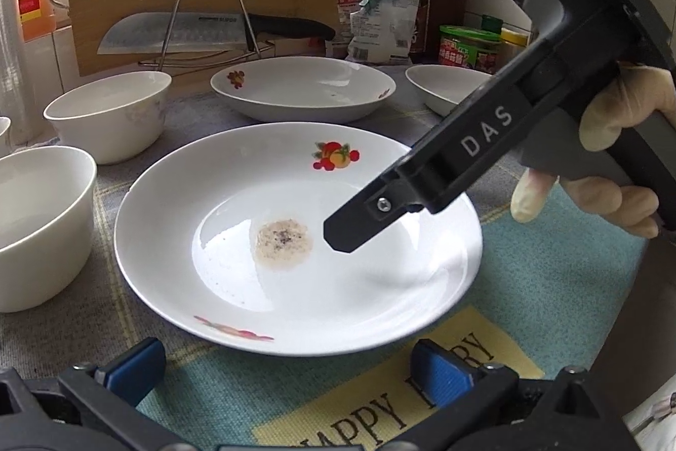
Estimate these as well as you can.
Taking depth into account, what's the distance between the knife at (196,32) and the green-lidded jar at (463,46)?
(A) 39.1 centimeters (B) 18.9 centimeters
(A) 39.1 centimeters

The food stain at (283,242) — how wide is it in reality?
3.1 centimeters

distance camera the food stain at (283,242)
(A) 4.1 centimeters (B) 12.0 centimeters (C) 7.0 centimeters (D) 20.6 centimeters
(D) 20.6 centimeters

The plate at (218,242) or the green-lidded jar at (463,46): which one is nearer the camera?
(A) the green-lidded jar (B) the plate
(B) the plate

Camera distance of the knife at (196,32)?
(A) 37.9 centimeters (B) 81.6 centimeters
(A) 37.9 centimeters

